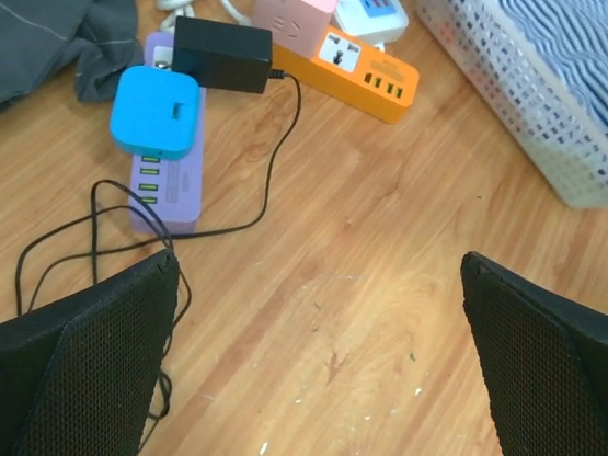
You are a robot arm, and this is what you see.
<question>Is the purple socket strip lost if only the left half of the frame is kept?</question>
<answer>No.</answer>
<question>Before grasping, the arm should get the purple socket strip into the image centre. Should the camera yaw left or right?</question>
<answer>Left.</answer>
